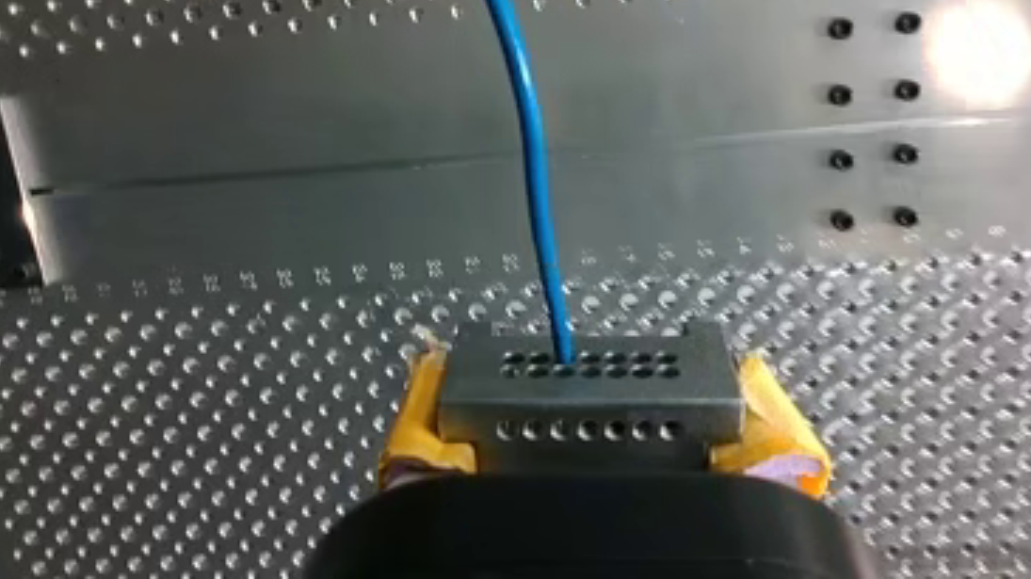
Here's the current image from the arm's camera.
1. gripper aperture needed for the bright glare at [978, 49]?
5.5 centimetres
